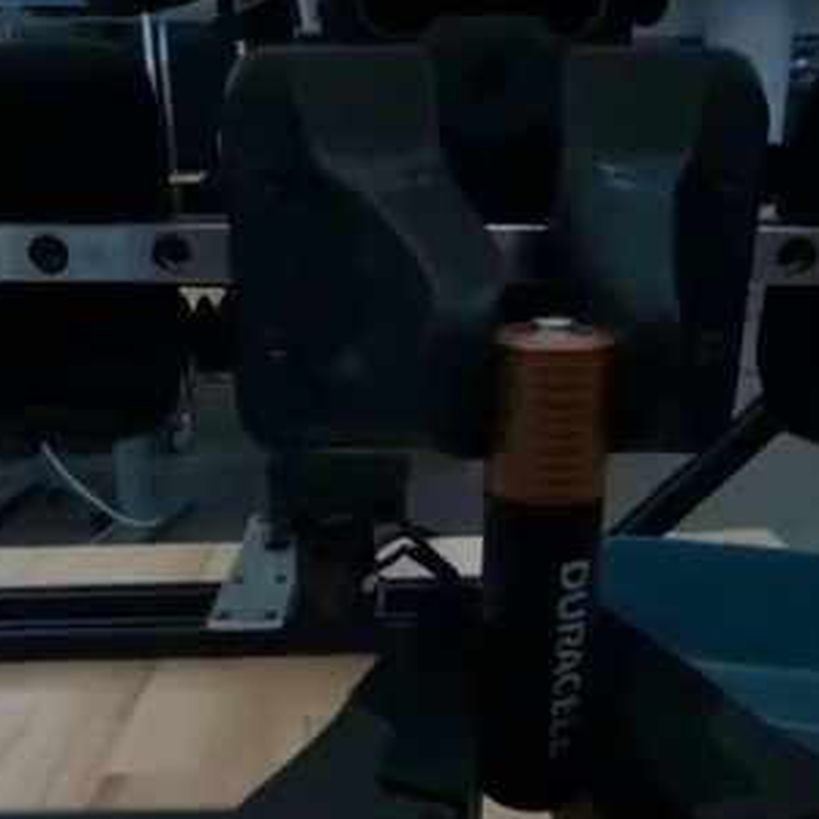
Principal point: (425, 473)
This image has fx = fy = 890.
What are the camera-frame x, y, z coordinates of the battery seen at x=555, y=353, in cm? The axes are x right, y down, z forward. Answer: (1.1, -1.0, 7.4)
